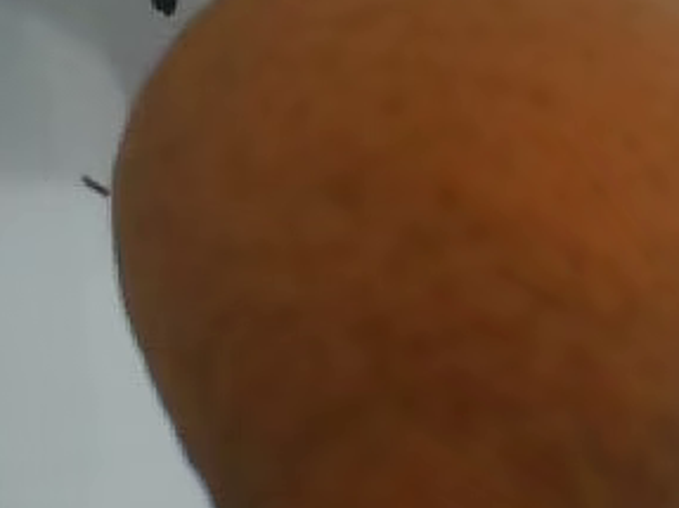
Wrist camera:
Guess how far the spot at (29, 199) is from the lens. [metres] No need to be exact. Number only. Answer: 0.26
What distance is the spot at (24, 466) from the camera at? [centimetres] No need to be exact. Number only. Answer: 28
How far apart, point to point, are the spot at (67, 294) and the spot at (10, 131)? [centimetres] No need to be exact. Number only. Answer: 4
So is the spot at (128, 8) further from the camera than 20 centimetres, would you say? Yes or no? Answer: Yes.
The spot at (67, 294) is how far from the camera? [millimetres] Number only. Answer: 268
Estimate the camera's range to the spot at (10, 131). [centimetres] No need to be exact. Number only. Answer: 26
